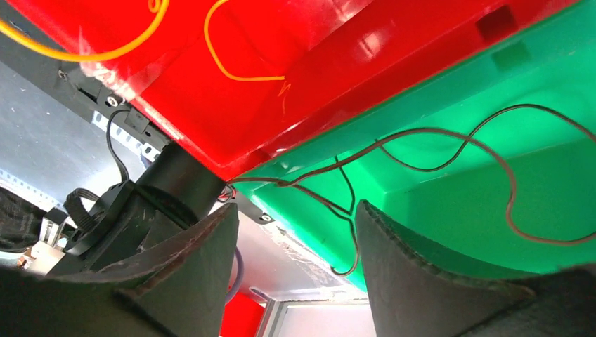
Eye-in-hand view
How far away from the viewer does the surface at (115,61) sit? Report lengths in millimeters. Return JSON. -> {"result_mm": 119}
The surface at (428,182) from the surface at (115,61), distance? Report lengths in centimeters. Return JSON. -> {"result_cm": 19.3}
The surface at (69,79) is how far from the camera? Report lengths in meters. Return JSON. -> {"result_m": 0.216}
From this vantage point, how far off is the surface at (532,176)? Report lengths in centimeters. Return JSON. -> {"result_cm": 16.2}
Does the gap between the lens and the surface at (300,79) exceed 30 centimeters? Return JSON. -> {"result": false}
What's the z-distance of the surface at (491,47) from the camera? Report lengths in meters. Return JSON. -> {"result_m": 0.072}
